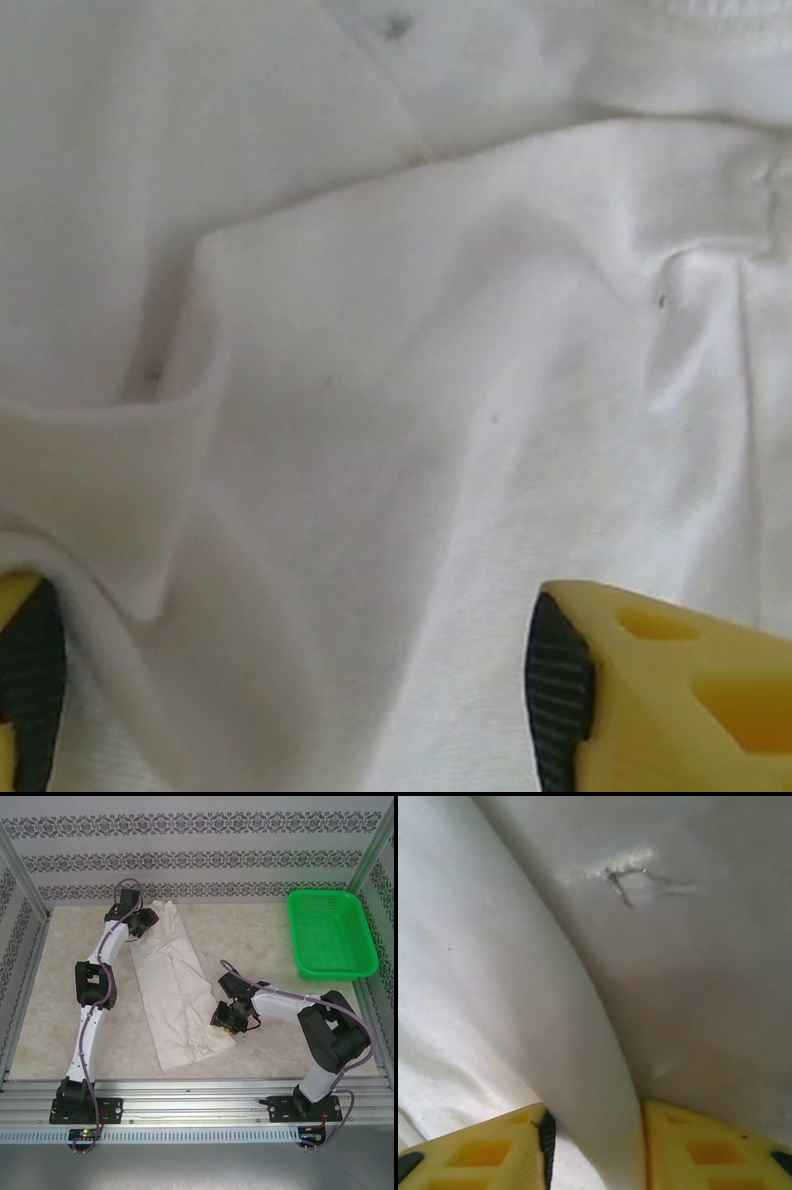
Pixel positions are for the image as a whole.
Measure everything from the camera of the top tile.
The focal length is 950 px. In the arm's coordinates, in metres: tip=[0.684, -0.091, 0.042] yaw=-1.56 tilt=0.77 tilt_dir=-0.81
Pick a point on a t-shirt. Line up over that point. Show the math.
T-shirt: pixel (444, 418)
Spot straight below the gripper: (197, 581)
Error right in the picture ≈ 0.033 m
Error up in the picture ≈ 0.018 m
Picture right, in the arm's axes = (cos(yaw), sin(yaw)) = (cos(-1.56), sin(-1.56)) = (0.011, -1.000)
Picture up, in the arm's axes = (-sin(yaw), cos(yaw)) = (1.000, 0.011)
Move = error right × picture right + error up × picture up = 0.033 × (0.011, -1.000) + 0.018 × (1.000, 0.011) = (0.018, -0.033) m
Goal = tip + move = (0.684, -0.091) + (0.018, -0.033) = (0.702, -0.124) m
Length of the move = √(0.018² + (-0.033)²) = 0.038 m
Lined up to begin with (within 0.02 m)? 0.038 ≥ 0.02, so no
